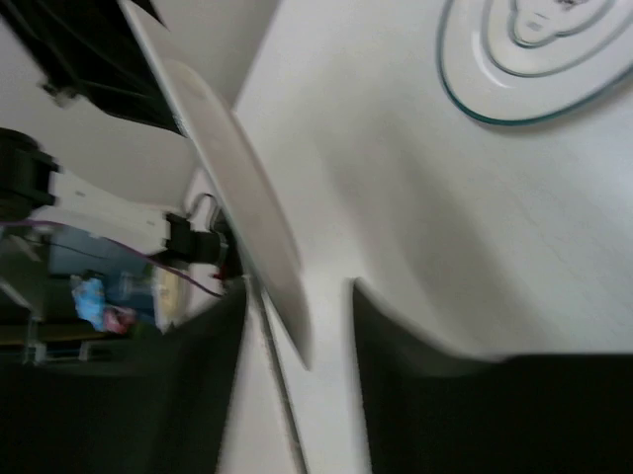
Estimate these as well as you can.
The distance from the camera to the surface at (422, 216) comes out to fourteen inches.
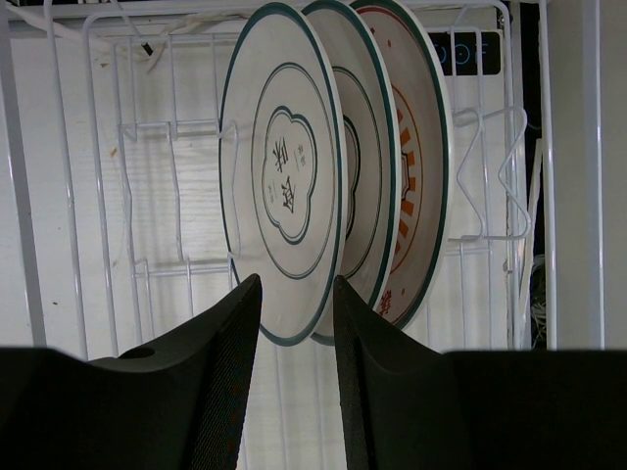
The distance from the camera to the surface at (511, 78) comes out to twelve inches.
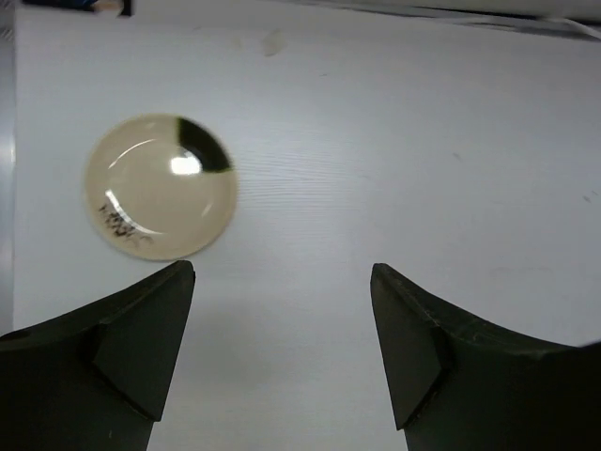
The distance from the camera to the surface at (576, 16) comes out to twenty inches.
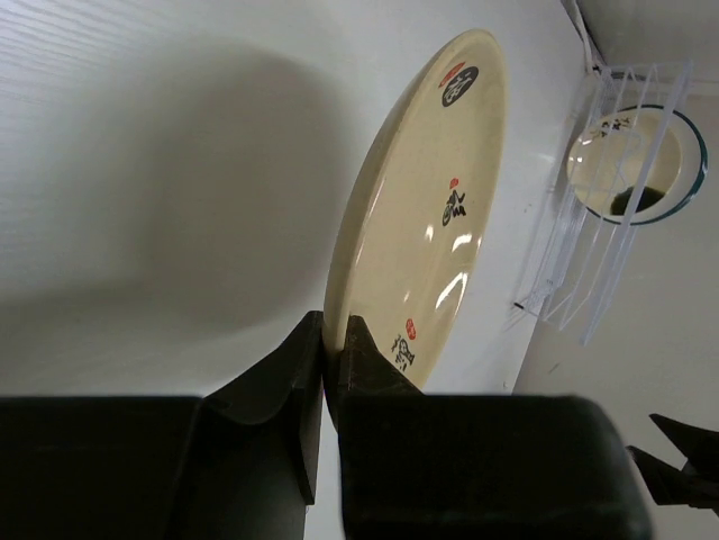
The distance from the camera to the surface at (465, 263) comes out to nine inches.
